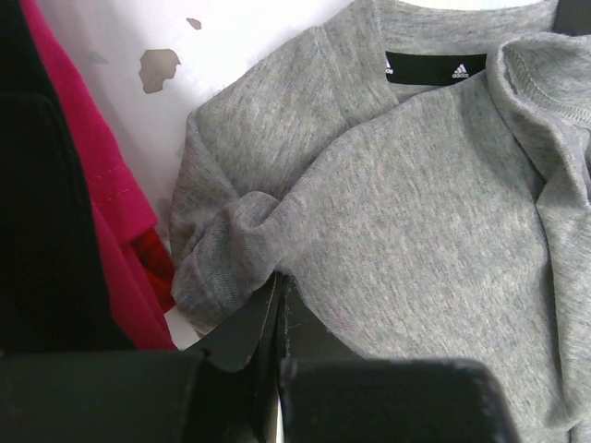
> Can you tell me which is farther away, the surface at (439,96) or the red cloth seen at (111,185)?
The surface at (439,96).
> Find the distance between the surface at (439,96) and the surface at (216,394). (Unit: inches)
5.4in.
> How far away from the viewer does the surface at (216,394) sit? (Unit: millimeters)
44mm.
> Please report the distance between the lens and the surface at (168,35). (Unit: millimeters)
125mm.
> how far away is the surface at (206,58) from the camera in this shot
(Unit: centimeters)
12.9cm.
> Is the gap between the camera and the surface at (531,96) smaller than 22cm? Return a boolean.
True
